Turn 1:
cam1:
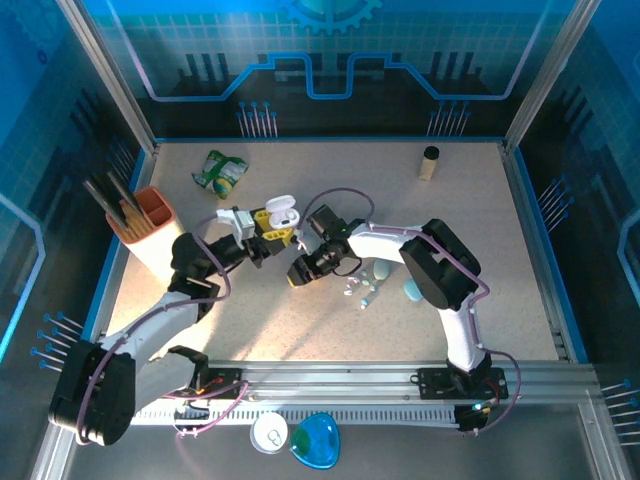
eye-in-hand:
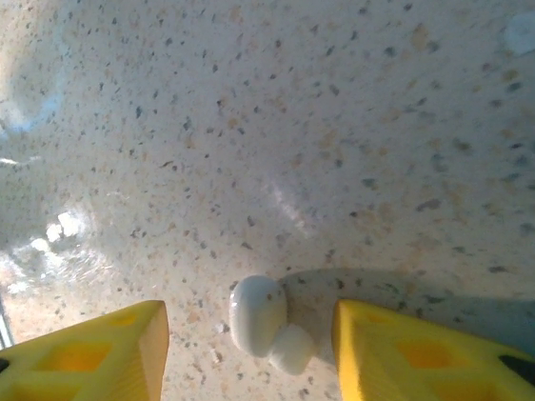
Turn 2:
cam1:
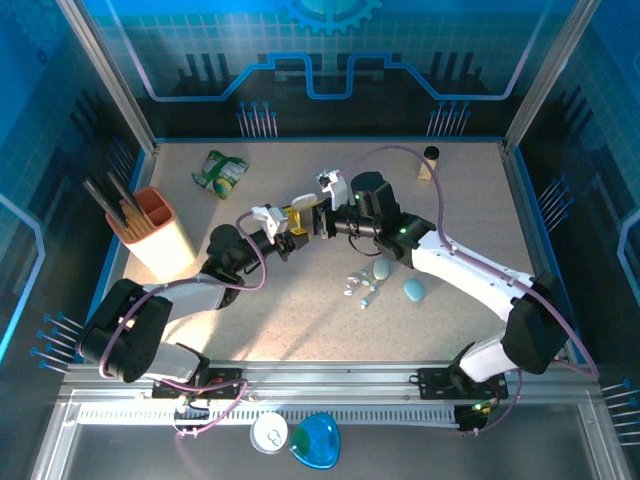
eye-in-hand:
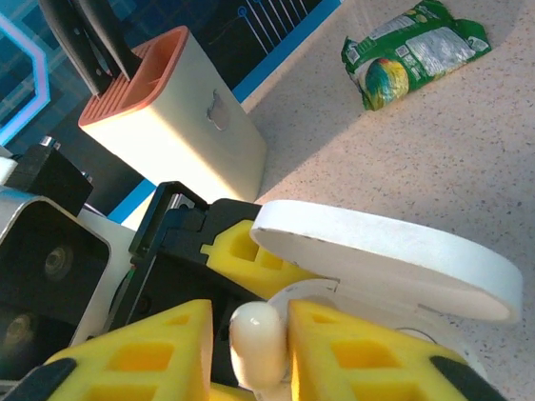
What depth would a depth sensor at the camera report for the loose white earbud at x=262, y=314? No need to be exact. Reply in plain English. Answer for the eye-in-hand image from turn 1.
Roughly 10 centimetres.

